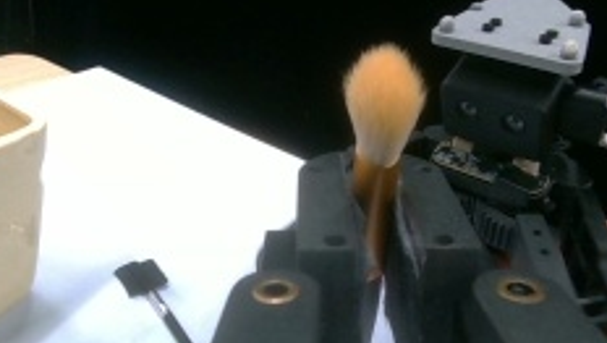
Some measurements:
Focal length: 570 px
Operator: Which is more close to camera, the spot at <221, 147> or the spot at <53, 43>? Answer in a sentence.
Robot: The spot at <221, 147> and the spot at <53, 43> differ in depth, and the closer of them is the spot at <221, 147>.
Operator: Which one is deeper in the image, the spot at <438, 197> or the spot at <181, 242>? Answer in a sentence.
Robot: Given the spot at <181, 242> and the spot at <438, 197>, the farther one from the lens is the spot at <181, 242>.
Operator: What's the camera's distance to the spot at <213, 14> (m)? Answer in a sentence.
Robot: The scene depth at the spot at <213, 14> is 1.08 meters.
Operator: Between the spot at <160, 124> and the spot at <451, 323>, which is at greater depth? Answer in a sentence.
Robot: Of the two, the spot at <160, 124> and the spot at <451, 323>, the farther is the spot at <160, 124>.
